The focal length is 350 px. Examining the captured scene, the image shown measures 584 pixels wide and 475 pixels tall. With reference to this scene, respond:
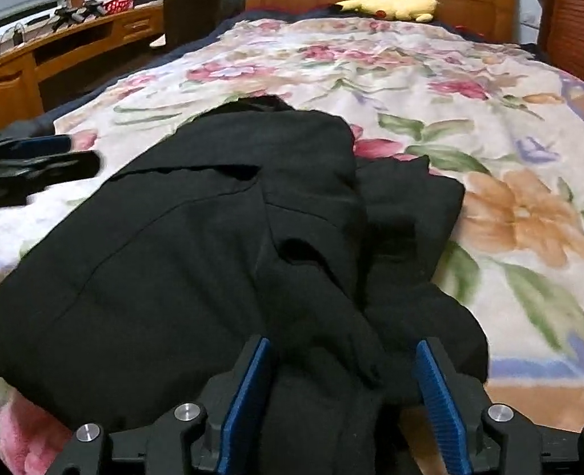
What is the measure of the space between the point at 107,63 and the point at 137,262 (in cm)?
170.8

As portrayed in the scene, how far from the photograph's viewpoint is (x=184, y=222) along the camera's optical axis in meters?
0.155

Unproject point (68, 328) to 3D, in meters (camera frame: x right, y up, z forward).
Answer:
(-0.089, -0.033, 0.117)

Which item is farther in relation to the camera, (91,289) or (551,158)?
(551,158)

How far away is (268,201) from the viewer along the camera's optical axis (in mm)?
162

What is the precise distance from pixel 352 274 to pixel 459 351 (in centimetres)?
5.1

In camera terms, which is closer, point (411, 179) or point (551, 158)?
point (411, 179)

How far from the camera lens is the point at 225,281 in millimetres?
134

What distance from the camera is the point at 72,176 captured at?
194mm

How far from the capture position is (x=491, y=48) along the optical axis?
1.070 metres

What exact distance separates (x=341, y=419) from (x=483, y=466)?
4.9 centimetres

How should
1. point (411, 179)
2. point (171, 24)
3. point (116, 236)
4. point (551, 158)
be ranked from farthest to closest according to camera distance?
point (171, 24) → point (551, 158) → point (411, 179) → point (116, 236)

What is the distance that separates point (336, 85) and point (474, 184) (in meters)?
0.363

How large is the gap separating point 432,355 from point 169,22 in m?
1.483

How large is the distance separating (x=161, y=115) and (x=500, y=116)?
0.524 meters

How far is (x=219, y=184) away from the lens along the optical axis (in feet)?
0.597

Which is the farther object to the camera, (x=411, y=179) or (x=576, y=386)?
(x=411, y=179)

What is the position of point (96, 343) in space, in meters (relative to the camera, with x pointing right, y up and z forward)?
(-0.074, -0.037, 0.114)

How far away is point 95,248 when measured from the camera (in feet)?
0.483

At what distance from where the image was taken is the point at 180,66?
0.904 meters

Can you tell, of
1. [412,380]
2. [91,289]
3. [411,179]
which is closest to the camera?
[412,380]

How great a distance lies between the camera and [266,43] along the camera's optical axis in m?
1.065

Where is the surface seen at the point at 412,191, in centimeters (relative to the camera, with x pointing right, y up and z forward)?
(8.6, 3.4, 24.7)
